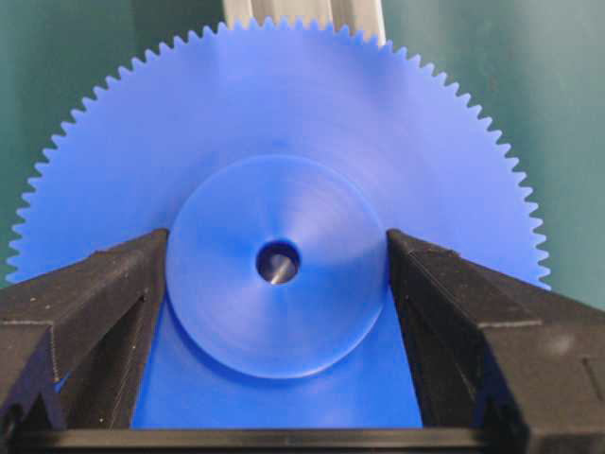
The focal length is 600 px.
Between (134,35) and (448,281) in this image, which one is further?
(134,35)

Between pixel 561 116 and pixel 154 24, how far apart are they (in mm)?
172

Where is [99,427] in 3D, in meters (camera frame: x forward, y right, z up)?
(0.122, -0.039, -0.042)

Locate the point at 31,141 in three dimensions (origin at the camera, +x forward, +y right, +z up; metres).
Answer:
(0.269, -0.117, 0.037)

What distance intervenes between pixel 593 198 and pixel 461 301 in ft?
0.531

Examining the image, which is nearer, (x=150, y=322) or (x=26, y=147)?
(x=150, y=322)

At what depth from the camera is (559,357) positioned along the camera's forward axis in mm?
88

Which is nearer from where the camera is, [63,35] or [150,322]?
[150,322]

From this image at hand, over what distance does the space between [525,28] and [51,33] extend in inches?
7.85

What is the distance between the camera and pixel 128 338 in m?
0.138

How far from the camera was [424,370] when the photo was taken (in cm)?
13.1

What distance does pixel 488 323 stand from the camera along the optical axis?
9.6cm

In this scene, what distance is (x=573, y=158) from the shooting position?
0.238 meters

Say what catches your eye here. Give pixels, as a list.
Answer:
- large gear (283, 189)

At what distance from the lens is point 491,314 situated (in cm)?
9.9

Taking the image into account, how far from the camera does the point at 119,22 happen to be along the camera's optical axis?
258 mm

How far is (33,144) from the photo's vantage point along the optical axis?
0.269 m

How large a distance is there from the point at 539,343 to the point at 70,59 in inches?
9.32
